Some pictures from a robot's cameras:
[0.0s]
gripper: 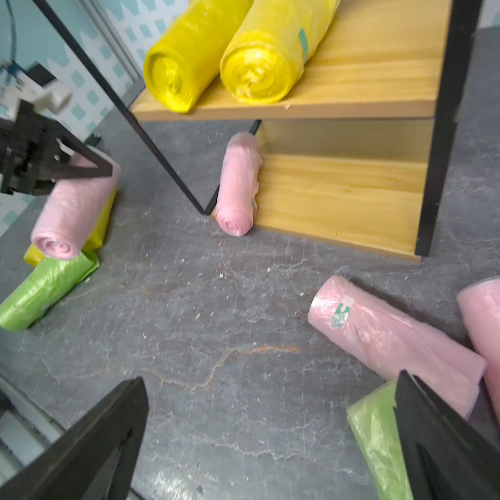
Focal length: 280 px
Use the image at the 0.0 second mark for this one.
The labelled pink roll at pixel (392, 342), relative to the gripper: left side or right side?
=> Right
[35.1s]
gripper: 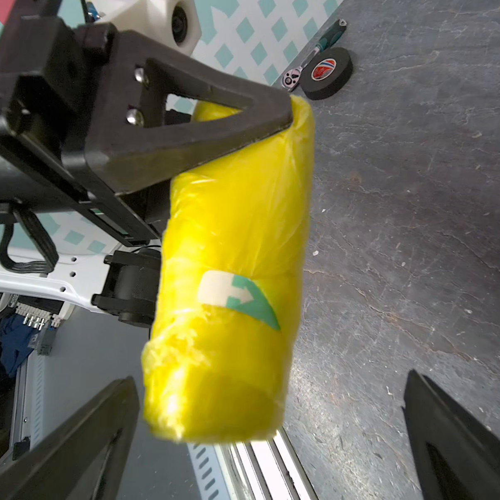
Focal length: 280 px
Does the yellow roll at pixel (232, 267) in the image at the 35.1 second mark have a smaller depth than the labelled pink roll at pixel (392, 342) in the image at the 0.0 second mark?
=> Yes
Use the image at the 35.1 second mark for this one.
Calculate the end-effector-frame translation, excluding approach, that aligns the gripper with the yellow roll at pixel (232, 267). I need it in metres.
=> Left 0.013 m, up 0.035 m
